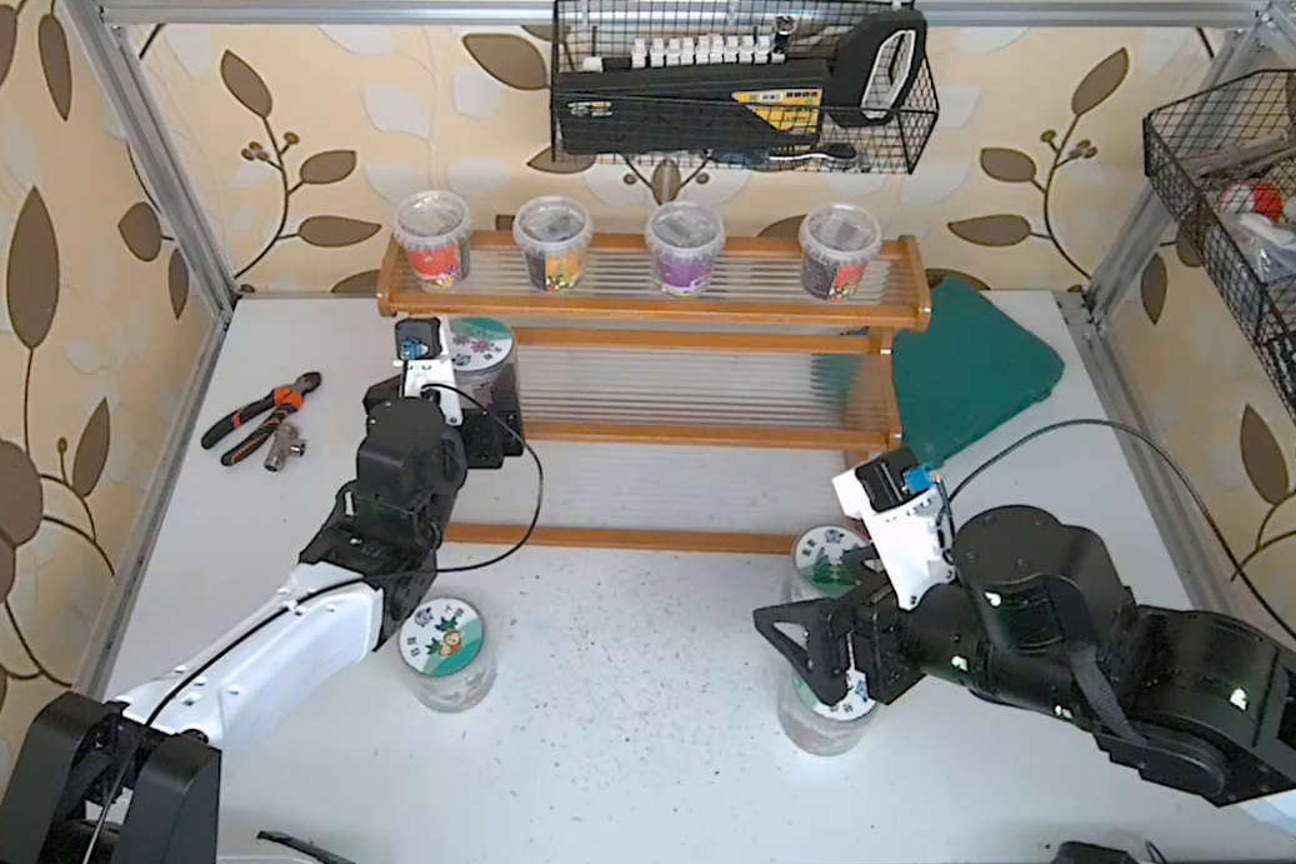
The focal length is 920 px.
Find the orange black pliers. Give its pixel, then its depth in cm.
(271, 418), 109.8 cm
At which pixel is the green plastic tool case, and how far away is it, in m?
(960, 380), 0.768 m
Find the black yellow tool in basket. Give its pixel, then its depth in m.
(771, 95), 0.826 m
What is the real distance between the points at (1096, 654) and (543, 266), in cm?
52.2
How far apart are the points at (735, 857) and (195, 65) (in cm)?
97.1
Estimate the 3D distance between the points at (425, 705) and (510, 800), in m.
0.120
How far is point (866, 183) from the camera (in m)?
1.130
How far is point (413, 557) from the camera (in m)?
0.652
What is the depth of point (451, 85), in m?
1.022
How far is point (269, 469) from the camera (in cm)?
105.4
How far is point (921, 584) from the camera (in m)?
0.561
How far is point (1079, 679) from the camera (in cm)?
46.0
